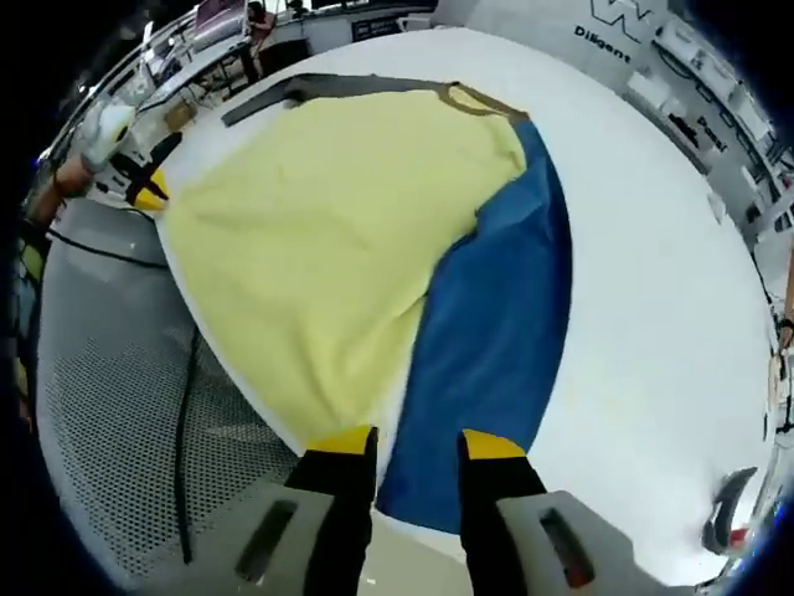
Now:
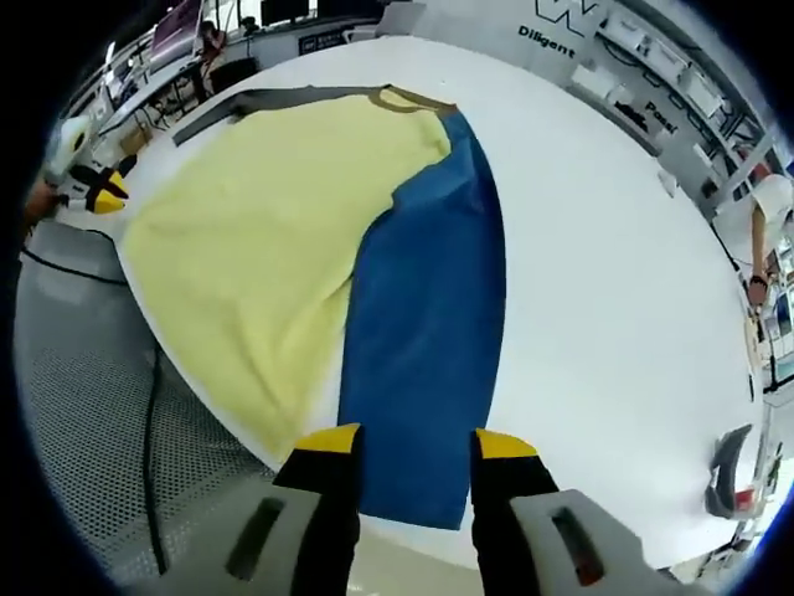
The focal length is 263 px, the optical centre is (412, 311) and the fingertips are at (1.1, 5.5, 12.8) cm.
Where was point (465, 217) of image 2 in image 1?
[538, 242]
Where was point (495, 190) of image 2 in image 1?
[567, 214]
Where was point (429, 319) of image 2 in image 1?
[496, 343]
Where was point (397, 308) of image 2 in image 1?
[467, 331]
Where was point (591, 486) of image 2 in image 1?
[603, 504]
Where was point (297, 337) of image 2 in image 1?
[363, 352]
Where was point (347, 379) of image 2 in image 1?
[411, 397]
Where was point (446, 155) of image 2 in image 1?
[521, 172]
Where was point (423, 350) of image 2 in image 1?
[486, 373]
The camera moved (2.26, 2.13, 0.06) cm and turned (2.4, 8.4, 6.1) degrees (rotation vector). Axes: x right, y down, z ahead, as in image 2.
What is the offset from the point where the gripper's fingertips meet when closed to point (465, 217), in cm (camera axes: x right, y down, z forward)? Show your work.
In image 1: (538, 242)
Lens distortion: too large to triangulate
Depth ~ 20.8 cm
Right of the camera ~ 4.5 cm
Down from the camera ~ -7.8 cm
Offset = (right, down, depth) - fingertips = (4.5, -7.8, 20.8) - (1.1, 5.5, 12.8) = (3.4, -13.3, 8.0) cm
Between the fingers? no
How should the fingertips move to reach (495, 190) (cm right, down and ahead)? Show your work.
In image 1: (567, 214)
Lens distortion: too large to triangulate
Depth ~ 22.7 cm
Right of the camera ~ 8.1 cm
Down from the camera ~ -11.7 cm
Offset = (right, down, depth) - fingertips = (8.1, -11.7, 22.7) - (1.1, 5.5, 12.8) = (7.0, -17.2, 9.9) cm
Between the fingers? no
